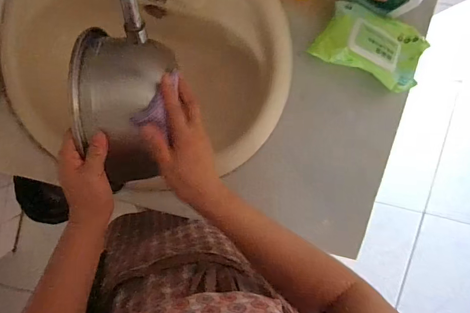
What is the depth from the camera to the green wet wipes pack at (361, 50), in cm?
57.7
